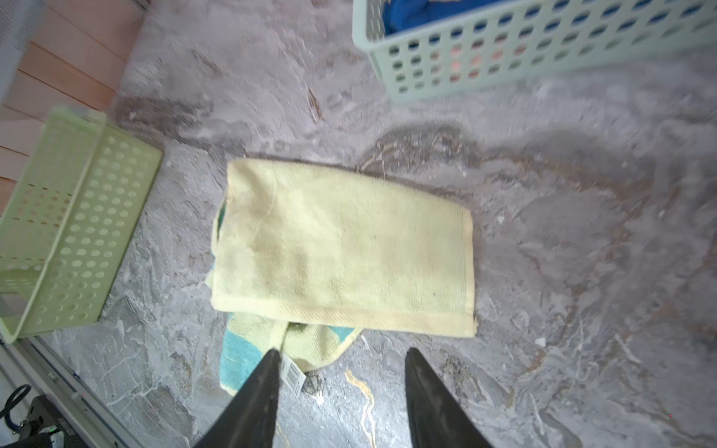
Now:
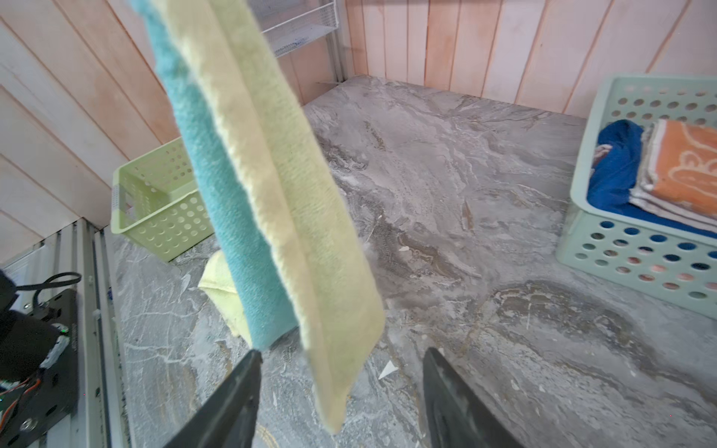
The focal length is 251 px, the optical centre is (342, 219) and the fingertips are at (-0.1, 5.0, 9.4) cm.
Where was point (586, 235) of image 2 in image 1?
[390, 71]
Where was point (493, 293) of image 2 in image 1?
[353, 171]
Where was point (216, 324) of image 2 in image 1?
[162, 343]
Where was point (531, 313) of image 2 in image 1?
[386, 169]
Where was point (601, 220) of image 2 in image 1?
[387, 50]
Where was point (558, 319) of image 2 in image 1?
[405, 161]
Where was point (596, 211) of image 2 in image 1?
[378, 44]
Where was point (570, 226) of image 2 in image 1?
[375, 70]
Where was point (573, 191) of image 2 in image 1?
[354, 35]
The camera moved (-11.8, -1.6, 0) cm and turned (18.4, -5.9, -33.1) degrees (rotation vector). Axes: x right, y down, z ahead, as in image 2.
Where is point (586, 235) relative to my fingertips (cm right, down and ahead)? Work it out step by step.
In image 1: (390, 71)
Lens distortion: small
Without the rotation = (390, 71) rotated by (-18.4, 5.9, 33.1) degrees = (457, 210)
Parallax in x = 457 − 586 = -129 px
Pixels from centre = 457 − 342 = 115 px
Depth = (focal length × move right − pixels from centre × move ahead) / parallax = (251 × (-11.8) − 115 × 0) / (-129) = (-2961.8 − 0) / (-129) = -2961.8 / (-129) = 23.0 cm
Right of the camera ≈ 22.5 cm
Down from the camera ≈ 1.4 cm
From the fingertips = (right, down, depth) − fingertips = (22.5, 1.4, 23.0) − (-0.1, 5.0, 9.4) = (22.6, -3.6, 13.6) cm
If I closed now, would that point be between the fingertips? no
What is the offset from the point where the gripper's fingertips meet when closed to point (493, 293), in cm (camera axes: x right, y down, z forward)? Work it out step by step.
In image 1: (353, 171)
Lens distortion: small
Without the rotation = (353, 171) rotated by (-18.4, 5.9, 33.1) degrees = (380, 269)
Parallax in x = 380 − 493 = -113 px
Pixels from centre = 380 − 342 = 38 px
Depth = (focal length × move right − pixels from centre × move ahead) / parallax = (251 × (-11.8) − 38 × 0) / (-113) = (-2961.8 − 0) / (-113) = -2961.8 / (-113) = 26.2 cm
Right of the camera ≈ 15.9 cm
Down from the camera ≈ 7.2 cm
From the fingertips = (right, down, depth) − fingertips = (15.9, 7.2, 26.2) − (-0.1, 5.0, 9.4) = (16.0, 2.2, 16.8) cm
If I closed now, would that point be between the fingertips? no
